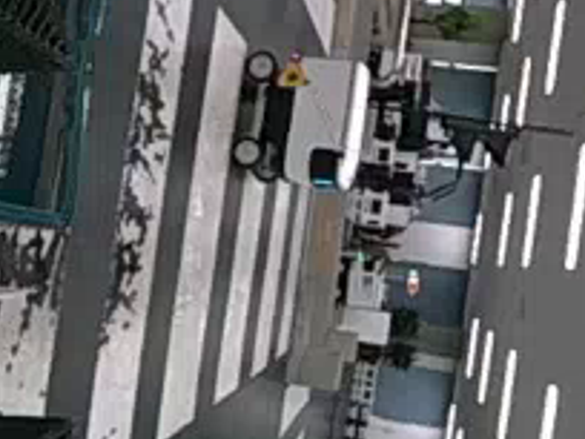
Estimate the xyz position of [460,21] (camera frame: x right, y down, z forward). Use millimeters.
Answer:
(3533, -4160, 13180)

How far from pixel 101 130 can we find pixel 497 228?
9875 millimetres

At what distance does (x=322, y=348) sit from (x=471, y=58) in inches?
338.41

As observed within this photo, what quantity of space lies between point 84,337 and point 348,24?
16.847ft

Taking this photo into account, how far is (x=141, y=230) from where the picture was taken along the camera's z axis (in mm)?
2637

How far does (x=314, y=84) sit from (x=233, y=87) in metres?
0.468

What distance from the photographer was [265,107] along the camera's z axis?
381.2 cm

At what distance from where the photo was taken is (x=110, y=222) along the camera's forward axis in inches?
92.49

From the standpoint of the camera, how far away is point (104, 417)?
248.9cm

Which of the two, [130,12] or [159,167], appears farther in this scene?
[159,167]

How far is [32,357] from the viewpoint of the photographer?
1.953 meters

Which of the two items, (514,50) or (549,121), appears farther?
(514,50)

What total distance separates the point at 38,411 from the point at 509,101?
423.44 inches

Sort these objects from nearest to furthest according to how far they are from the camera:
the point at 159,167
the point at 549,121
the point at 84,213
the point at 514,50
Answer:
the point at 84,213
the point at 159,167
the point at 549,121
the point at 514,50

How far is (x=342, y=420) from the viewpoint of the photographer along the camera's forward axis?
1293.8 cm

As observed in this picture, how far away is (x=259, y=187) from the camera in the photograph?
439.0 centimetres

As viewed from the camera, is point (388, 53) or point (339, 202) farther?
point (388, 53)

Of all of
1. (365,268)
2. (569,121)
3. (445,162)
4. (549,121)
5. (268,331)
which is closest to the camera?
(268,331)

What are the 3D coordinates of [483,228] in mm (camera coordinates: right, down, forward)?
(3885, 185, 12617)

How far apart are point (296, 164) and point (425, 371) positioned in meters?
10.335

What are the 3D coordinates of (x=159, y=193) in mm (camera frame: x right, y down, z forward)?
(-583, -111, 2743)

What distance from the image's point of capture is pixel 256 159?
12.095 ft

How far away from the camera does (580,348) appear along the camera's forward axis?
17.456ft
